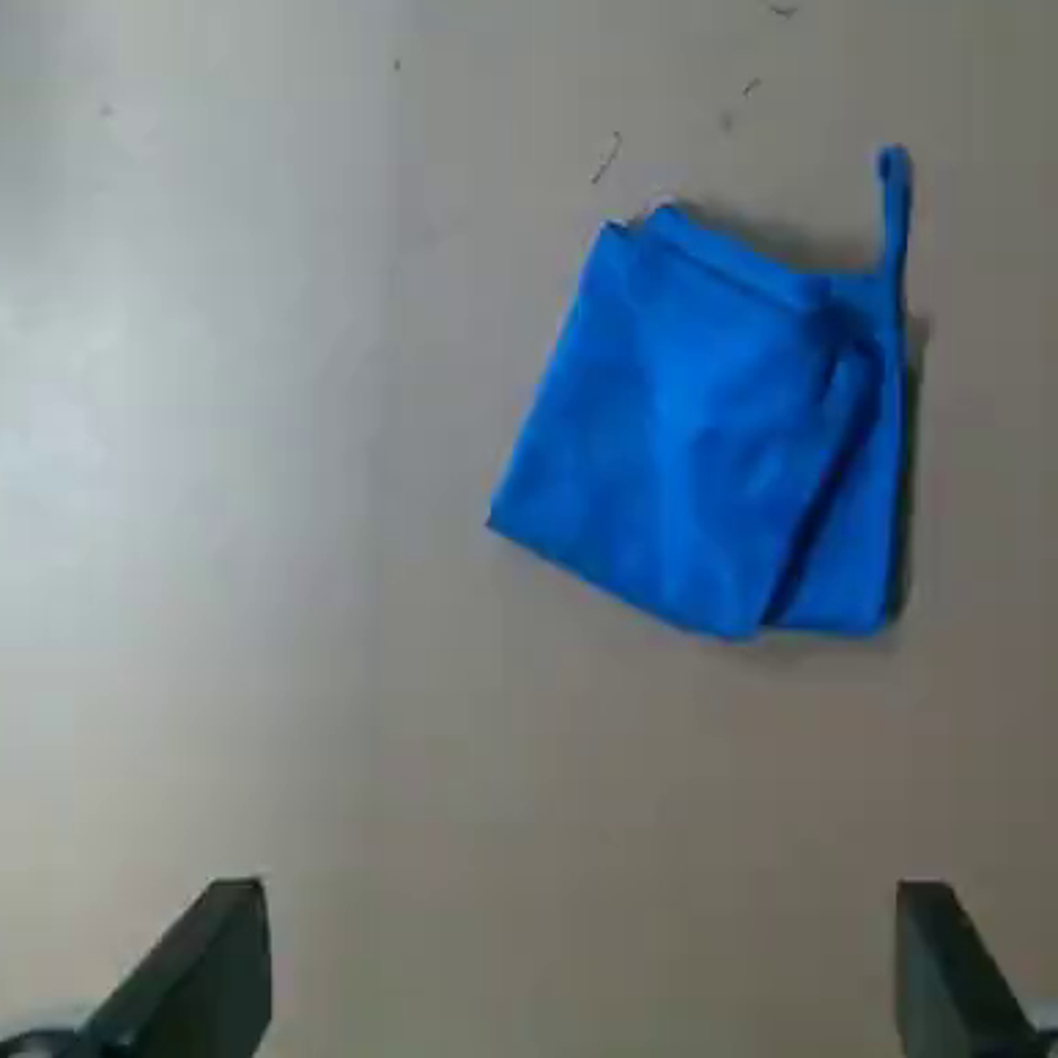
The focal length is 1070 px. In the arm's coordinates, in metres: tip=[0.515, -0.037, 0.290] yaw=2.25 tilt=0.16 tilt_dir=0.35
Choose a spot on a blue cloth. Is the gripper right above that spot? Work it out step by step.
Blue cloth: pixel (714, 428)
Spot straight below the gripper: (663, 475)
Offset right in the picture ≈ 0.020 m
Offset up in the picture ≈ 0.020 m
Picture right, in the arm's axes = (cos(yaw), sin(yaw)) = (cos(2.25), sin(2.25)) = (-0.628, 0.778)
Picture up, in the arm's axes = (-sin(yaw), cos(yaw)) = (-0.778, -0.628)
Move = offset right × picture right + offset up × picture up = 0.020 × (-0.628, 0.778) + 0.020 × (-0.778, -0.628) = (-0.028, 0.003) m
Target = tip + move = (0.515, -0.037) + (-0.028, 0.003) = (0.487, -0.034) m
Distance to move = √((-0.028)² + 0.003²) = 0.028 m
Lined up (within 0.02 m)? 0.028 ≥ 0.02, so no
